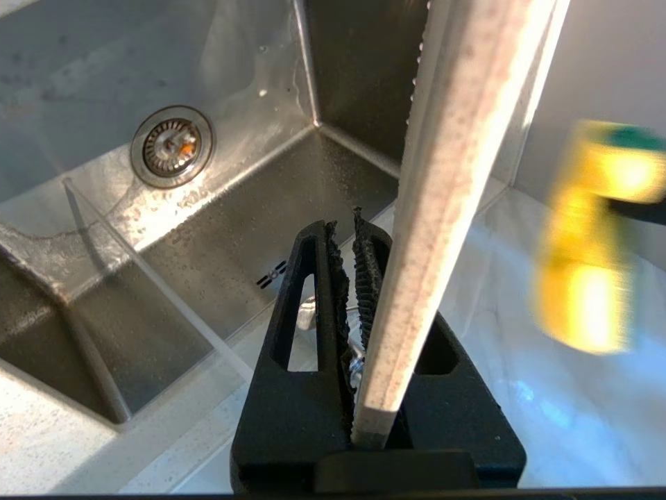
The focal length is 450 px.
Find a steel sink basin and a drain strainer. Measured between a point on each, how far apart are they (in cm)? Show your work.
Steel sink basin: pixel (10, 113), depth ~ 44.7 cm
Drain strainer: pixel (173, 136), depth ~ 58.7 cm
Gap in the image plane ~ 12.7 cm
Depth gap = 58.7 - 44.7 = 14.0 cm
Total distance = sqrt(gap in the image plane**2 + depth gap**2) = sqrt(12.7**2 + 14.0**2) = 18.9 cm
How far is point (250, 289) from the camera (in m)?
0.598
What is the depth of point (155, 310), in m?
0.592
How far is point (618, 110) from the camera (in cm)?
58.2
